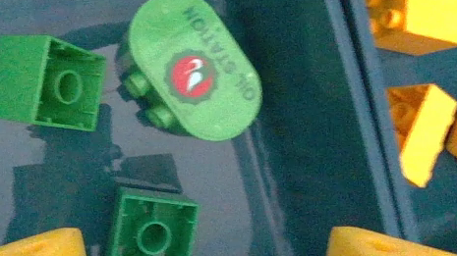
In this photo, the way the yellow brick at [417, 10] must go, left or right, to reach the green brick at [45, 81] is left.
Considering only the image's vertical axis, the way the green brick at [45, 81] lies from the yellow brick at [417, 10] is down.
